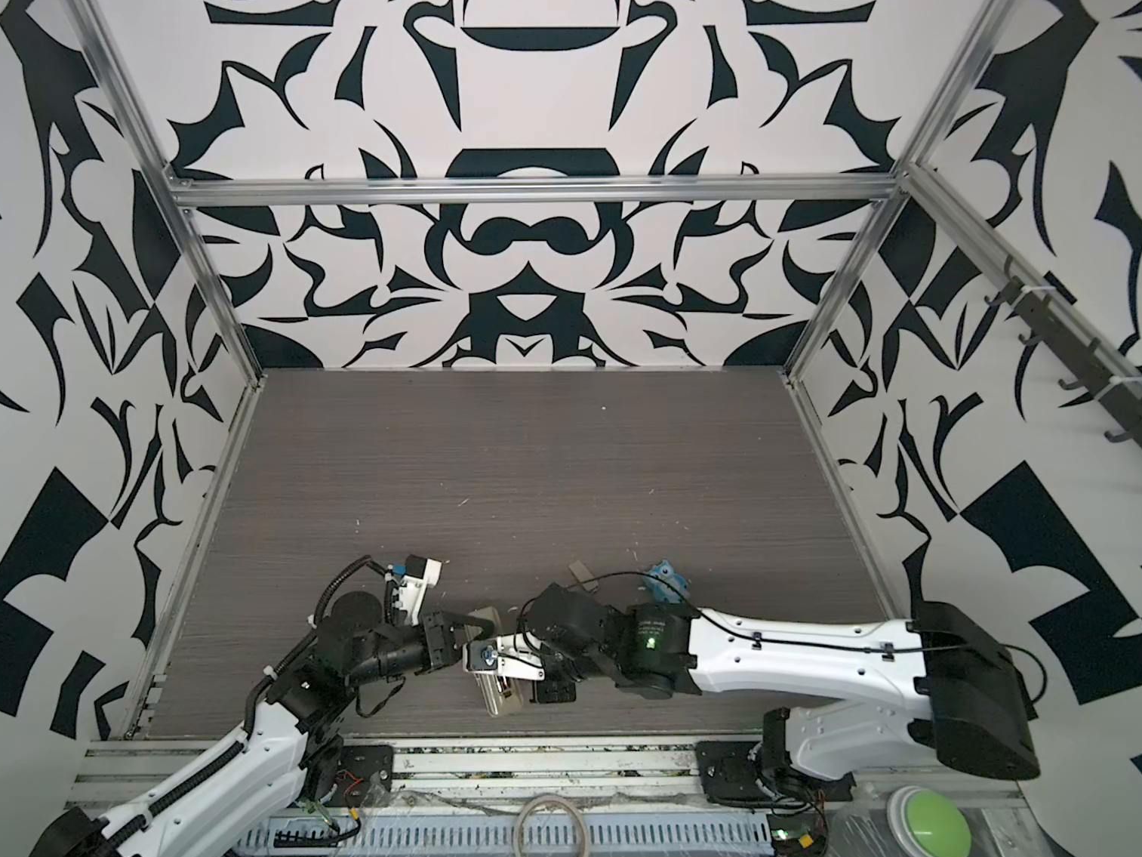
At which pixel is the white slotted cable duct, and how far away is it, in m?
(693, 831), 0.721 m
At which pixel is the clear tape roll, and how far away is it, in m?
(586, 841), 0.694 m
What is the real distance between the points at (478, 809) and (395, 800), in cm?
10.7
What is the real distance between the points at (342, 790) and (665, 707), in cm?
44.9
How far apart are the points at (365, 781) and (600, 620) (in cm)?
42.1
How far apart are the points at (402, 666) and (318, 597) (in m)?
0.151
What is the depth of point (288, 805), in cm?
62.7
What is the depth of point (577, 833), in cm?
71.5
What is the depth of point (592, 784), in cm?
75.1
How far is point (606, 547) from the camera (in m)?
0.971
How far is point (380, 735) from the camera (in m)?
0.794
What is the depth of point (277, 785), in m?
0.597
